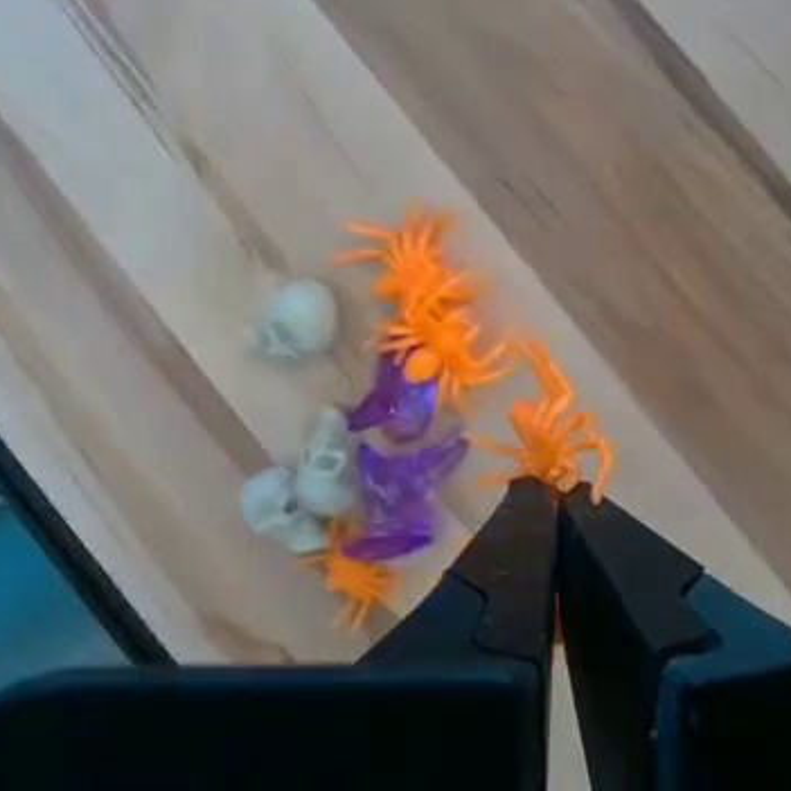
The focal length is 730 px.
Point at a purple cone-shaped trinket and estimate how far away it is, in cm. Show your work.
Location: (400, 404)
Opposite edges: (370, 391), (429, 423)
Apparent size = √((429 - 370)² + (423 - 391)²) = 67 px
Actual size ≈ 1.4 cm
Depth = focal length × actual size / apparent size = 730 × 1.4 / 67 = 15.3 cm
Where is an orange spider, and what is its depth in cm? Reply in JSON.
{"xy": [359, 580], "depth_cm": 18.0}
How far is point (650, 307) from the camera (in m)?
0.131
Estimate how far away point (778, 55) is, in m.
0.109
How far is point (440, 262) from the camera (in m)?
0.145
